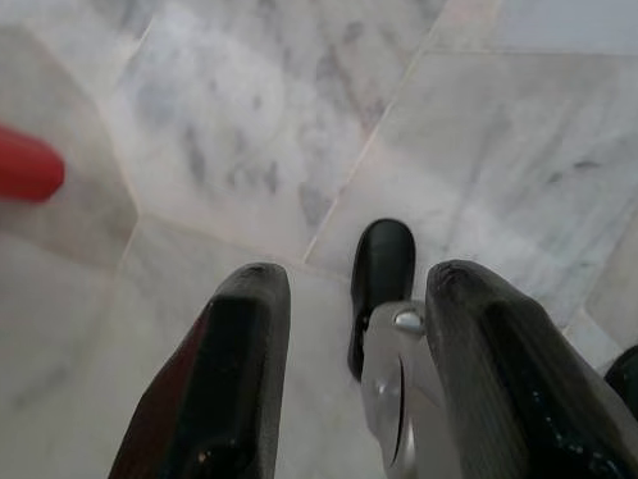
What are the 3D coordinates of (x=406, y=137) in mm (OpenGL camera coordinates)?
(109, 126, -648)

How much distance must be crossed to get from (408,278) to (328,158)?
0.587 feet

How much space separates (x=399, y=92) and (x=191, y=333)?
0.620m

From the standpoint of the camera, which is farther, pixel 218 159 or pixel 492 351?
pixel 218 159

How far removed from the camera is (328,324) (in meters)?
0.650

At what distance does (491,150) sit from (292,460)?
460 millimetres

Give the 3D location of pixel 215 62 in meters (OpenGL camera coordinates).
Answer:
(-0.131, 0.225, -0.661)

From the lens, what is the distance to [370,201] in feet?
2.130

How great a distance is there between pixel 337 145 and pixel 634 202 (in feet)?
1.222

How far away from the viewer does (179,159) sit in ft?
2.173

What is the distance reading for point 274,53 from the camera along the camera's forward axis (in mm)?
657

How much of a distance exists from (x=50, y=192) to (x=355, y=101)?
40.7 centimetres

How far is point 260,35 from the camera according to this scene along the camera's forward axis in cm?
65.9

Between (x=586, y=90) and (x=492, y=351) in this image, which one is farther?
(x=586, y=90)

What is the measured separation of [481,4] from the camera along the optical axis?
65.0cm

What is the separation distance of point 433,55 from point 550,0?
0.529 feet

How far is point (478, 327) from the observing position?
7.4 cm

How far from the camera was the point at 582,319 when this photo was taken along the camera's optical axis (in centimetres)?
63.3

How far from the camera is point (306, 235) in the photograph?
65.3 centimetres

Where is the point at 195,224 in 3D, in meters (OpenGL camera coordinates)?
(-0.156, 0.018, -0.661)
